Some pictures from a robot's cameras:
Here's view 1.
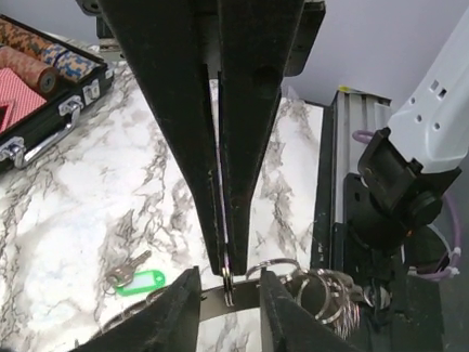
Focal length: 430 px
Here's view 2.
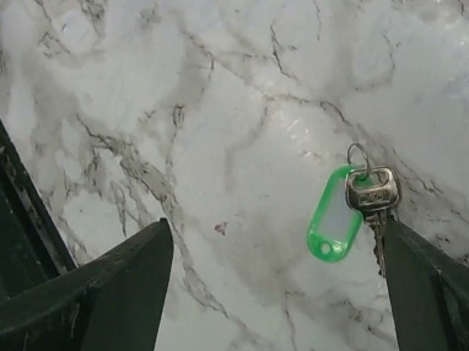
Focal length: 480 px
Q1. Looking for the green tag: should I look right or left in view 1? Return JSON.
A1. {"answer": "left"}

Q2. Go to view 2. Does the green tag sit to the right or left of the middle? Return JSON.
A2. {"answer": "right"}

